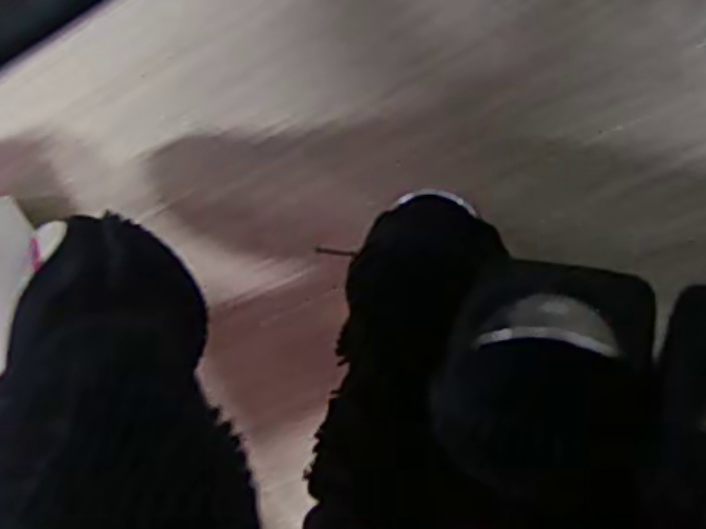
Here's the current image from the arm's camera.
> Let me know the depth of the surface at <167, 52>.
13.7 cm
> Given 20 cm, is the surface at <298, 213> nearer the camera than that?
yes
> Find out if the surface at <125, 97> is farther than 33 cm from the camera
no
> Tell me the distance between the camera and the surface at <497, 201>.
12.5 cm
